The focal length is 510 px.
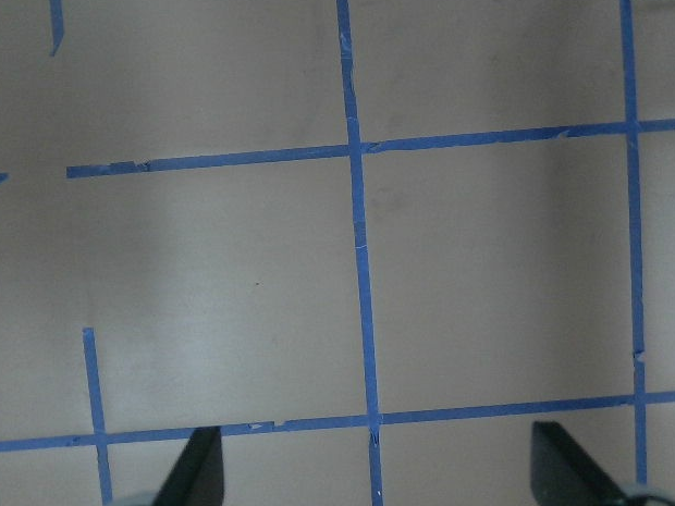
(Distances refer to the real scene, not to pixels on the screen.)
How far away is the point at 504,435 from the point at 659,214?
0.775ft

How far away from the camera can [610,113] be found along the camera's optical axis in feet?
1.418

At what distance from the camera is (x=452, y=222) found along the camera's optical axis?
44.0 centimetres

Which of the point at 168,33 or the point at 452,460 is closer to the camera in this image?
the point at 168,33

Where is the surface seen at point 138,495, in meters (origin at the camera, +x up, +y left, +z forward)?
(-0.221, 0.181, 0.458)

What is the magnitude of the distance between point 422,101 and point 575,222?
16.8cm

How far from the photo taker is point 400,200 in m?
0.438

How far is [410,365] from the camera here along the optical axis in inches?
17.69

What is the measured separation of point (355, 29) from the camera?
0.428 m

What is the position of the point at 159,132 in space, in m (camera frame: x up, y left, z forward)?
(0.104, 0.153, 0.435)

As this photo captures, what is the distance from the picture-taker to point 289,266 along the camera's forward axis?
443mm

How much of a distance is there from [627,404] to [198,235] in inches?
16.10

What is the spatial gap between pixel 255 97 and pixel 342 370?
0.249m

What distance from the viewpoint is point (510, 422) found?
45.3 cm

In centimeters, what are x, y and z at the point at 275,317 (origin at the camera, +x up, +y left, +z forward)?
(-5.7, 5.4, 44.6)

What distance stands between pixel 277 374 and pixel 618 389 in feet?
1.000

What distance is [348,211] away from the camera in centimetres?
43.9

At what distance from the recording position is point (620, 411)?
0.452 meters

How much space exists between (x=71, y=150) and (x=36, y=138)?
3.2 cm
